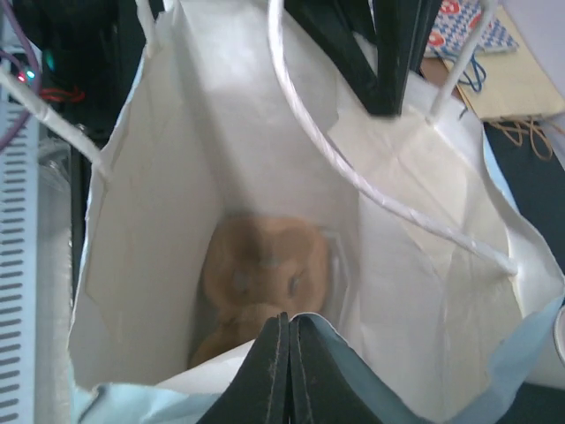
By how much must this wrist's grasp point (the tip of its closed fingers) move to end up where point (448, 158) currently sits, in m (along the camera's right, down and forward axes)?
(0.069, -0.057, 0.051)

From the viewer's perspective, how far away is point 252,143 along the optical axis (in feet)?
0.880

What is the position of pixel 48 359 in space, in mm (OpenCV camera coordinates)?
(-207, 132, 307)

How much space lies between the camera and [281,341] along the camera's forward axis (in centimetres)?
7.7

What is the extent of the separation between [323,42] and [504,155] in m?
0.561

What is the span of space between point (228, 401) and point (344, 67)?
141 millimetres

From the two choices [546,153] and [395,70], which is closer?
[395,70]

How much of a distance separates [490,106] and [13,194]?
68.7 cm

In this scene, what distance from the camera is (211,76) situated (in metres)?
0.224

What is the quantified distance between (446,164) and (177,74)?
16.2 cm

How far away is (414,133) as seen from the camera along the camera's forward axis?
15.6cm

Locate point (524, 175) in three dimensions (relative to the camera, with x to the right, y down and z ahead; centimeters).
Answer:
(41.1, -6.3, 57.1)

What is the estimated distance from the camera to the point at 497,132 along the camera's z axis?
59.5cm

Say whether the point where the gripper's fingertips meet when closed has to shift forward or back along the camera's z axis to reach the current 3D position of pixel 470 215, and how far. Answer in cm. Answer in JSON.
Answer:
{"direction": "forward", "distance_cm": 4.7}

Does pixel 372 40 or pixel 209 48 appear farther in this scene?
pixel 209 48

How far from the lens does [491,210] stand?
0.135 meters

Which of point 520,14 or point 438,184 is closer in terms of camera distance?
point 438,184

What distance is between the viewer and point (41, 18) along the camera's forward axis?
12.28 inches

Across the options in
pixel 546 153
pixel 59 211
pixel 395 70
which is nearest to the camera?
pixel 395 70

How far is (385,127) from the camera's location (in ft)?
0.543

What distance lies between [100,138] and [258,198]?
8.27 inches

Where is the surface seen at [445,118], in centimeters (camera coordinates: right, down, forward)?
(7.0, -3.9, 14.4)

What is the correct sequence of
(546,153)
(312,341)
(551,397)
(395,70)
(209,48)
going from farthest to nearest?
(546,153), (551,397), (209,48), (395,70), (312,341)

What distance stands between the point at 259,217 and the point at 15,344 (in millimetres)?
246

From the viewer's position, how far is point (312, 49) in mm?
170

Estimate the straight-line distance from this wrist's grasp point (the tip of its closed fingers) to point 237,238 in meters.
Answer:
0.243

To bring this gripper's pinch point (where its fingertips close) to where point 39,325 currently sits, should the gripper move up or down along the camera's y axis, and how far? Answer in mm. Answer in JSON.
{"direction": "down", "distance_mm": 70}
